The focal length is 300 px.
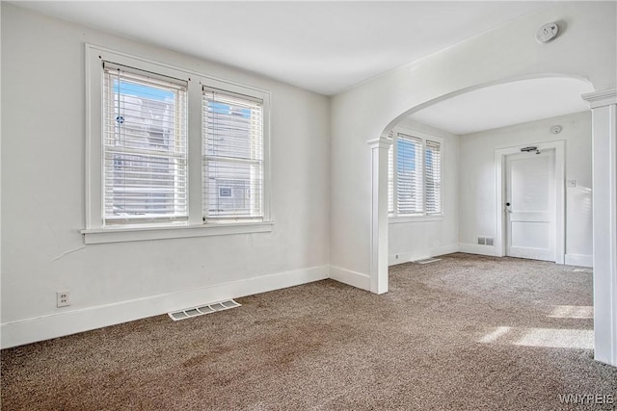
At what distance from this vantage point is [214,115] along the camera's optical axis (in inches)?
129

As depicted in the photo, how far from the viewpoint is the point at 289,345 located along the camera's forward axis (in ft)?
7.58

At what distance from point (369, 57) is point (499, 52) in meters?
1.17

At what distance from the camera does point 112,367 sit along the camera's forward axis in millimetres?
1998

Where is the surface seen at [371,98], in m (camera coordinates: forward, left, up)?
(3.65, -0.78, 1.32)

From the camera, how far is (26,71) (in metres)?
2.33

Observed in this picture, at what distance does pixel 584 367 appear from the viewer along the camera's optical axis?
6.44 feet

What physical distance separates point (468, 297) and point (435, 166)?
11.0 feet

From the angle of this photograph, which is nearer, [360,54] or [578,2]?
[578,2]

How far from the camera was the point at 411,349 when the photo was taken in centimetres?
222

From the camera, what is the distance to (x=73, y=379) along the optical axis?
1.86m

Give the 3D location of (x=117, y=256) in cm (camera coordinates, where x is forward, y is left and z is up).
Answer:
(269, 174, -47)

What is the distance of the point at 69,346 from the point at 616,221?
400 centimetres

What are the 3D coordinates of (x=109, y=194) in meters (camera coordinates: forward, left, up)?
(2.66, 1.79, 0.10)

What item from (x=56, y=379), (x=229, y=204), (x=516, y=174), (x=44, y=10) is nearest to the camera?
(x=56, y=379)

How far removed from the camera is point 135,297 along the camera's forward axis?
9.16 feet

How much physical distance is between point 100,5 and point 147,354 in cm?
268

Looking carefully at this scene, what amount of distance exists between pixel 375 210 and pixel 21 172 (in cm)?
331

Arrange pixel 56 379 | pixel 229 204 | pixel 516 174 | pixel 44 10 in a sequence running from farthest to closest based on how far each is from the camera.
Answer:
pixel 516 174 > pixel 229 204 > pixel 44 10 > pixel 56 379

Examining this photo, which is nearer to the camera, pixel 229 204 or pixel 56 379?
pixel 56 379

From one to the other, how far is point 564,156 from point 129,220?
21.9 ft

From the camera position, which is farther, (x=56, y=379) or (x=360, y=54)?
(x=360, y=54)

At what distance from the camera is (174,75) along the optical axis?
2986 mm
